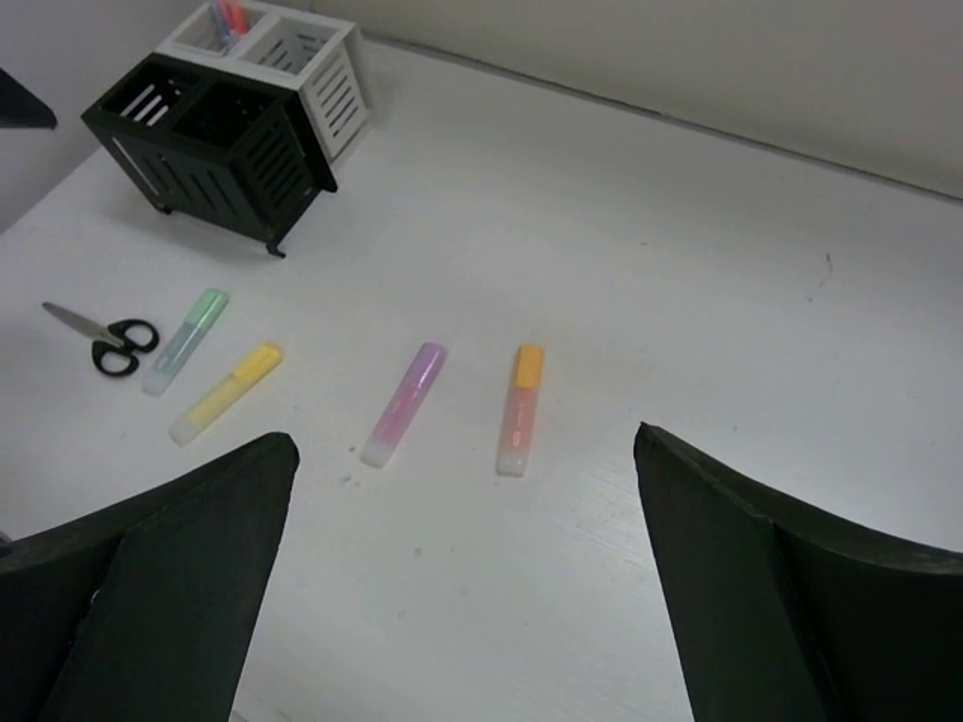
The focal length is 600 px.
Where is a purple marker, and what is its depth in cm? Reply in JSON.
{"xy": [413, 390], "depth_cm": 52.8}
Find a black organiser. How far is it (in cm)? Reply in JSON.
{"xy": [256, 164], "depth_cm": 54.9}
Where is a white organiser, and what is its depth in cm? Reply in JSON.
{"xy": [328, 68], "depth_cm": 59.1}
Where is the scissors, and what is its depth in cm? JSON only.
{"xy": [112, 342], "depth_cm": 58.9}
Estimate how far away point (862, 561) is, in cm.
6.5
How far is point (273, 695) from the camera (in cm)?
43.0
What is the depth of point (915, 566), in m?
0.061
